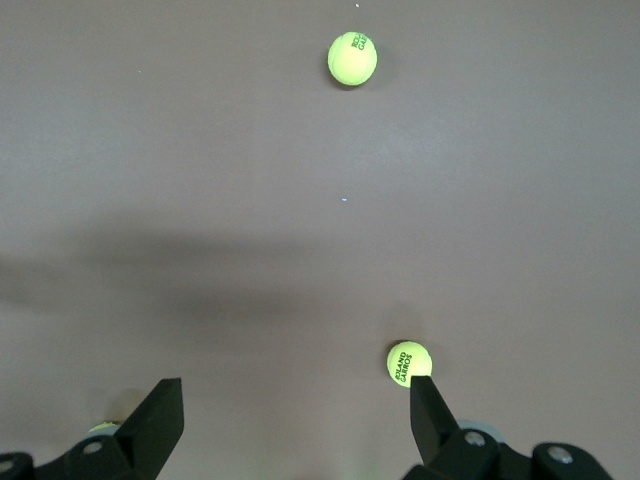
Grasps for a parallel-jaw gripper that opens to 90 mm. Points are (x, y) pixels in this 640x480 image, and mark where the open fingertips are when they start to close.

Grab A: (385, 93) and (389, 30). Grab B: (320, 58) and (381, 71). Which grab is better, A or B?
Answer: B

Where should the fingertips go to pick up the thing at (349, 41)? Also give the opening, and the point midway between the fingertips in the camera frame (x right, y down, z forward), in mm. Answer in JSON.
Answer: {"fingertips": [[321, 56], [382, 66]], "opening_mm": 87, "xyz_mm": [42, -255, 544]}

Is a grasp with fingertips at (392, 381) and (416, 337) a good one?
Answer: Yes

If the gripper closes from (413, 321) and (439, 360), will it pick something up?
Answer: No

